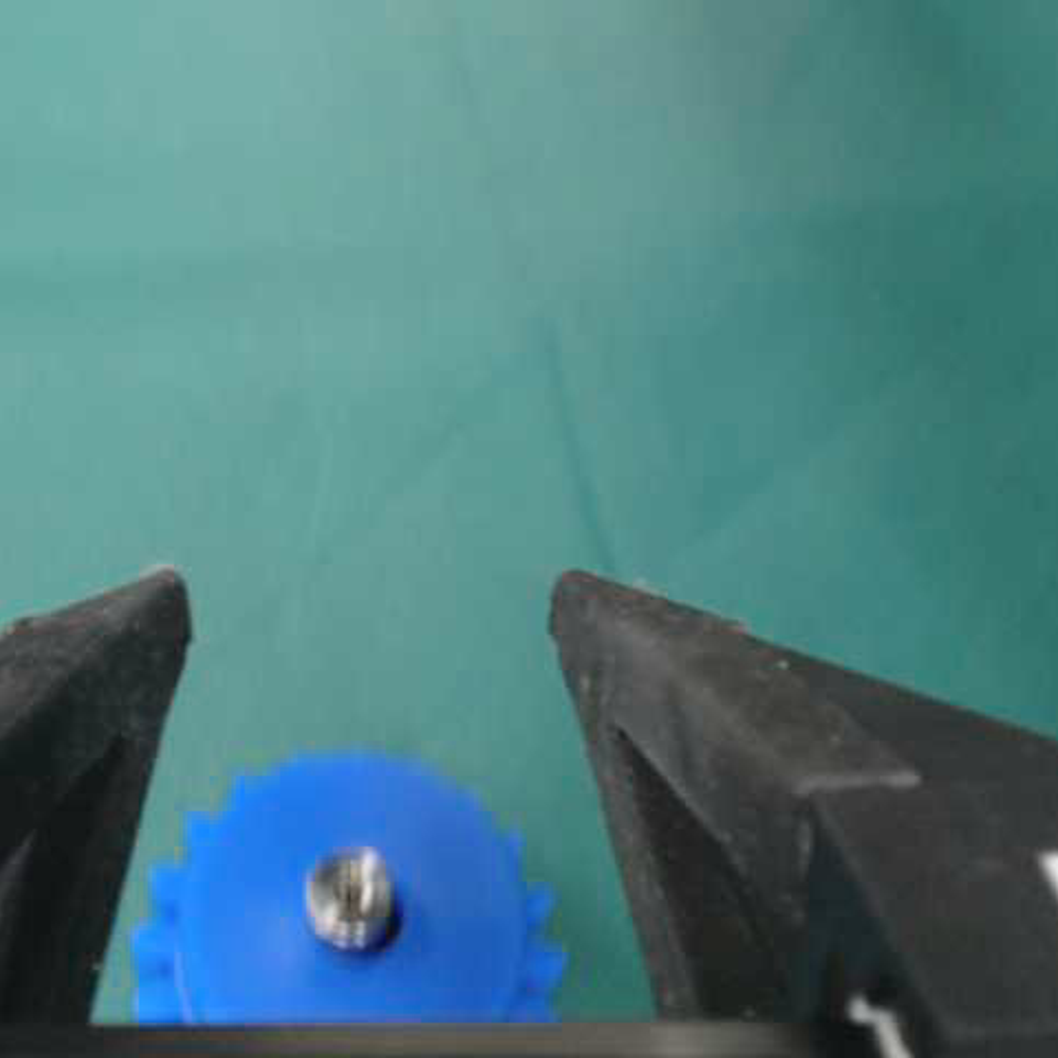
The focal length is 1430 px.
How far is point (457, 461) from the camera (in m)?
0.307
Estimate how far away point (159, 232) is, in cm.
33.8
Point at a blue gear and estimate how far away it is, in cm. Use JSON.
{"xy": [225, 948], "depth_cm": 19.9}
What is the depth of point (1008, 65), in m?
0.402
